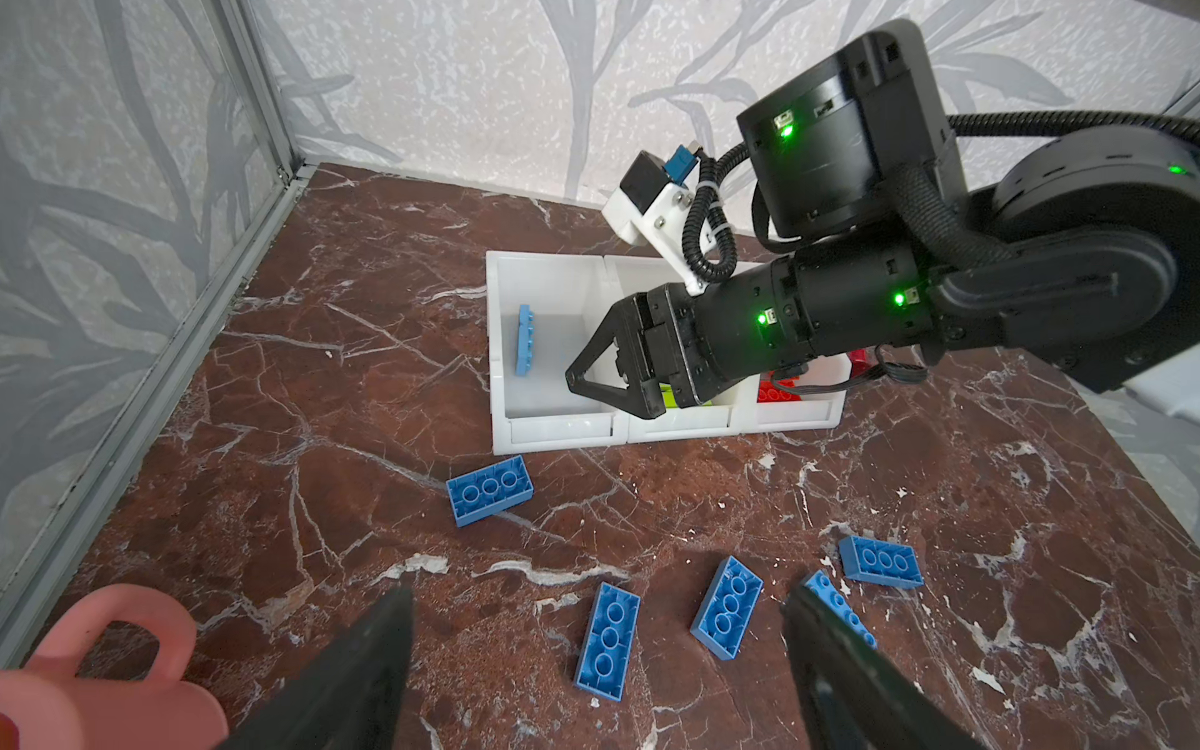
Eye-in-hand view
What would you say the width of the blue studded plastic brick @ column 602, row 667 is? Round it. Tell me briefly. Best guess: 3 cm.
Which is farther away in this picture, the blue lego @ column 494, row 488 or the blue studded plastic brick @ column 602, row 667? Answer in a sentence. The blue lego is the more distant one.
